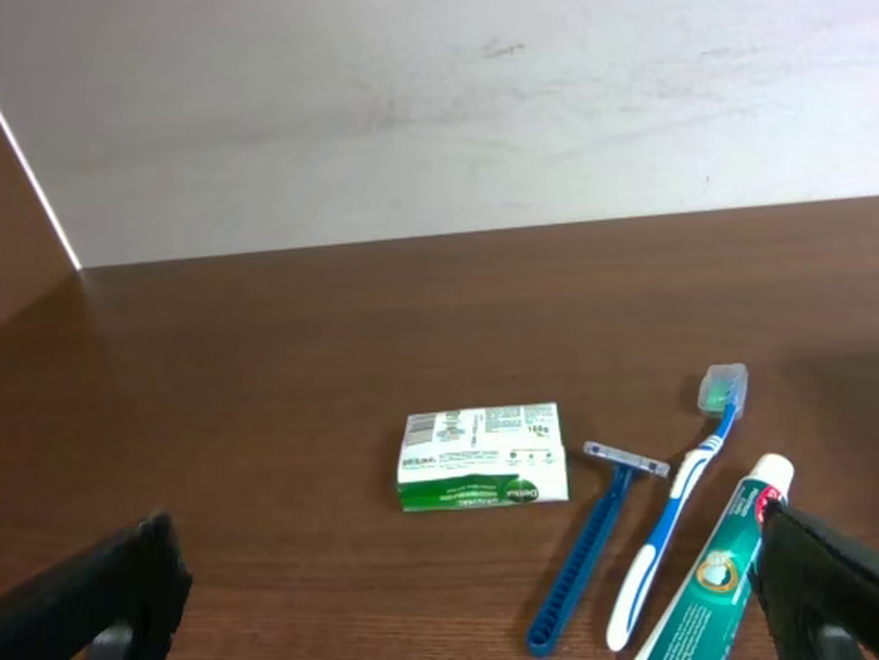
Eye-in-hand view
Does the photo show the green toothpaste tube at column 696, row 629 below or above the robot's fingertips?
below
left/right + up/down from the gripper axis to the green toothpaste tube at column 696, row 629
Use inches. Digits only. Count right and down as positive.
[3.4, 5.1]
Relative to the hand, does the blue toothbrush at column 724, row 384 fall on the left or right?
right
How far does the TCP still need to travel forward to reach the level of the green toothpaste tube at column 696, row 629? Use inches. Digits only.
3.2
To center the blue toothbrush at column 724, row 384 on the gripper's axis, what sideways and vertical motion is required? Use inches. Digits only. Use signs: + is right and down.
[5.7, 4.2]
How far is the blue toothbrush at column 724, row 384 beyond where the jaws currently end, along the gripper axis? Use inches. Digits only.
8.9
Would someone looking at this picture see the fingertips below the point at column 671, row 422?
yes
